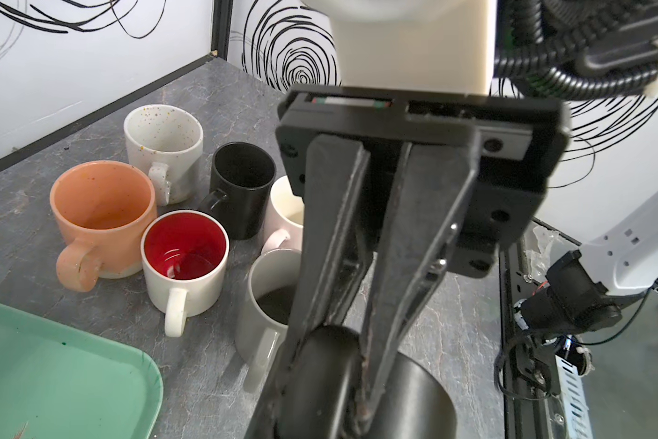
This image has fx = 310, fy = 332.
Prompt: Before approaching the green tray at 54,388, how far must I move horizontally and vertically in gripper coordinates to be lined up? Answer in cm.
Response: left: 22.4cm, down: 15.4cm

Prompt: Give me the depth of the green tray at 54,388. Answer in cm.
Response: ~28.3cm

